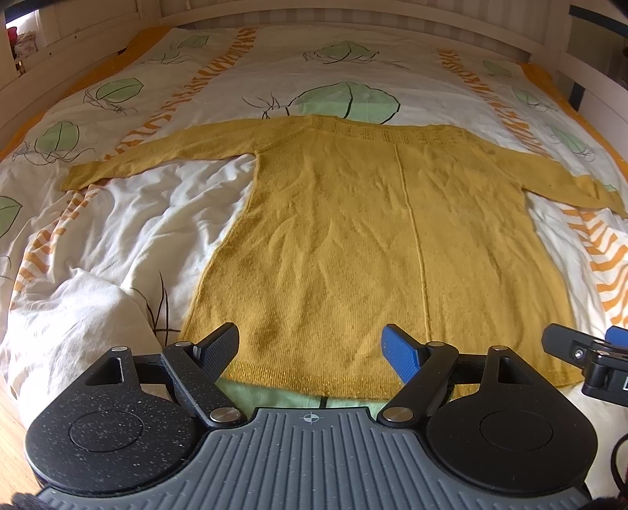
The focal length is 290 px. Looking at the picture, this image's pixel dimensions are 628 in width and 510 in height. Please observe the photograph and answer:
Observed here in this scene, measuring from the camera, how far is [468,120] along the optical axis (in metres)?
0.471

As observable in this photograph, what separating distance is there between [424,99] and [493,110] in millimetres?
186

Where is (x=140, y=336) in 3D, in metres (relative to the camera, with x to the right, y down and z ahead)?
(-0.124, 0.053, 0.182)

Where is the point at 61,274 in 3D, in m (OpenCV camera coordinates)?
(-0.262, 0.012, 0.224)

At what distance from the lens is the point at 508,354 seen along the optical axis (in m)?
0.081

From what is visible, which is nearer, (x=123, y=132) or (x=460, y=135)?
(x=460, y=135)

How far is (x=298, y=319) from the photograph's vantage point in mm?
200

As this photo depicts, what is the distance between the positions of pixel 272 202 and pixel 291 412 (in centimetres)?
24.1

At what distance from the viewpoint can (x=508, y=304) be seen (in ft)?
0.655

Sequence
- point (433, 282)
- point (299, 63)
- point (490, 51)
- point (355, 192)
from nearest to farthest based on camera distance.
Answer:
point (433, 282), point (355, 192), point (299, 63), point (490, 51)

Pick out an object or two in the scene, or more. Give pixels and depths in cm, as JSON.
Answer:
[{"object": "yellow sweater", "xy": [353, 243], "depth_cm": 24.6}, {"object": "bed cover", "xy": [130, 220], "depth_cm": 29.9}]

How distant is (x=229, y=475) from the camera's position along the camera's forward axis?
0.042 metres

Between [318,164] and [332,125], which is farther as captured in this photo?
[332,125]

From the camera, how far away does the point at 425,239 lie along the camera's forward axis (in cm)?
24.8

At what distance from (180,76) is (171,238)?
71.2 centimetres

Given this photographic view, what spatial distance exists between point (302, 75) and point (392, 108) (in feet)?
0.981

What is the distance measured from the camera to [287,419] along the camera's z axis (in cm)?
6.0

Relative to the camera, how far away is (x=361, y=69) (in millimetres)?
661
